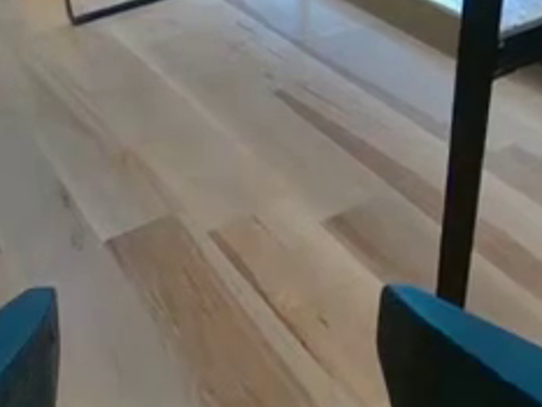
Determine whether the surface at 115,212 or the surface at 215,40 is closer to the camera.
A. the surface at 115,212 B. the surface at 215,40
A.

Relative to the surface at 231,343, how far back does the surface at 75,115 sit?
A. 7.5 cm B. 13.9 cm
B.

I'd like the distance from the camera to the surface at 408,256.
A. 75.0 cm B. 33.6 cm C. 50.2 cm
B.

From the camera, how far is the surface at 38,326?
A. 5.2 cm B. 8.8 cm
B.

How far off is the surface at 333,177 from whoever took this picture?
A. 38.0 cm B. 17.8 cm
A.

